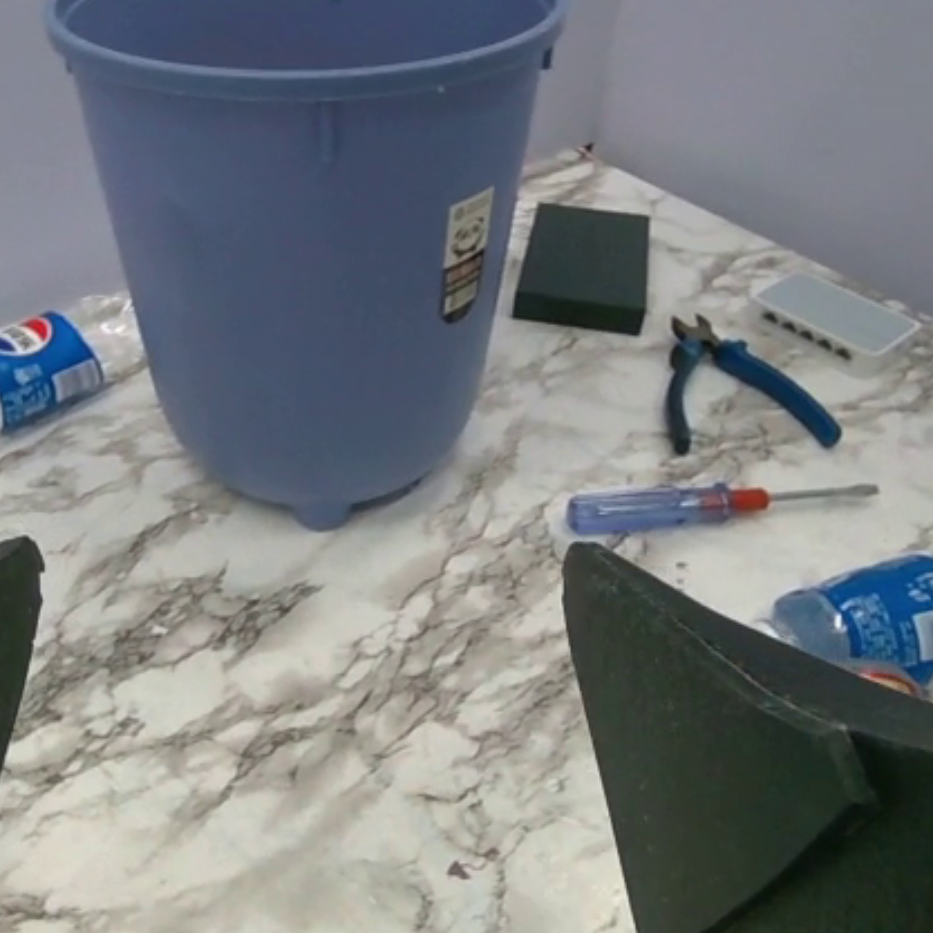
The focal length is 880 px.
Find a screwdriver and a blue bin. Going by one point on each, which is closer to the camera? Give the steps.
Screwdriver: pixel (634, 509), depth ≈ 52.0 cm
Blue bin: pixel (305, 104), depth ≈ 33.4 cm
Compare the depths: 33.4 < 52.0
Closer to the camera: blue bin
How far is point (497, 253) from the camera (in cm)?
45.1
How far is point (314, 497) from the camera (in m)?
0.51
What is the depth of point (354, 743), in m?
0.42
